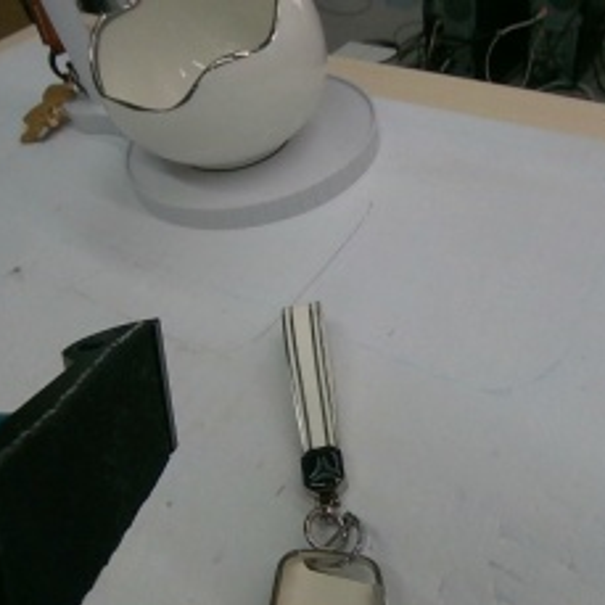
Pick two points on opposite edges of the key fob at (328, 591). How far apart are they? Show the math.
Real size ≈ 3.6 cm
Edges: (273, 591), (384, 591)
Size in the image = 384 - 273 = 111 px
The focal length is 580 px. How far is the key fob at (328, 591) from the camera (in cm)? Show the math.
Distance = focal length × real size / size in the image = 580 × 3.6 / 111 = 18.8 cm
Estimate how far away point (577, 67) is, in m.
1.602
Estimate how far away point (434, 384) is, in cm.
25.1
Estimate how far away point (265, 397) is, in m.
0.255
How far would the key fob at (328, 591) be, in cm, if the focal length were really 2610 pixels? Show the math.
Distance = focal length × real size / size in the image = 2610 × 3.6 / 111 = 84.6 cm
